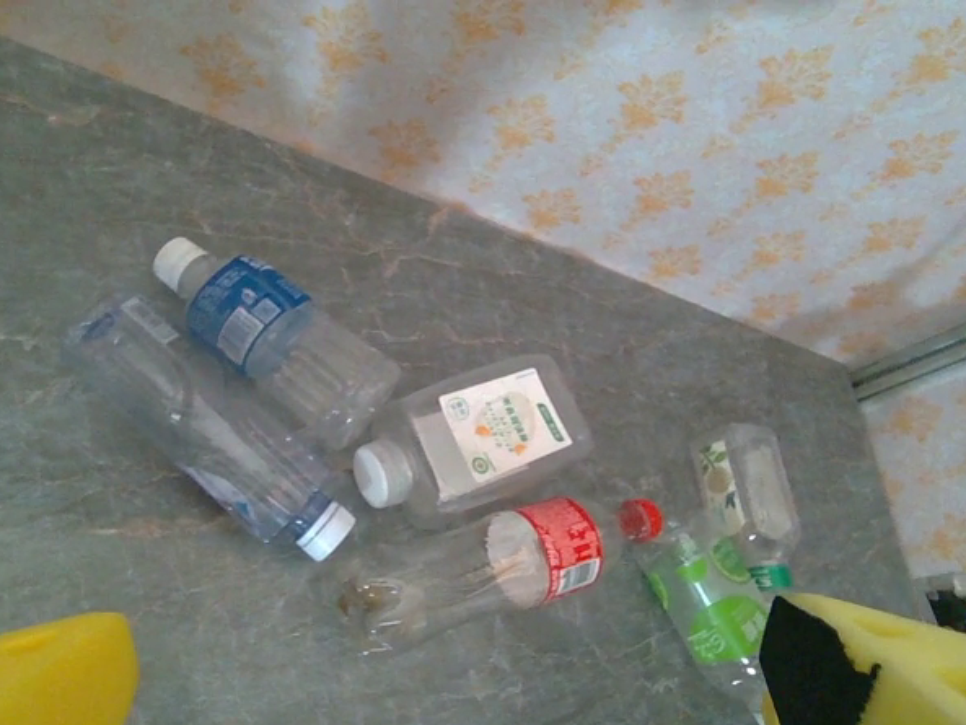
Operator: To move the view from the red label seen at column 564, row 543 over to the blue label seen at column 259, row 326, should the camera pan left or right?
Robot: left
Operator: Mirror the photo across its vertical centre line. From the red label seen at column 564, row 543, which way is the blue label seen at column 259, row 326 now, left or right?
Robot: right
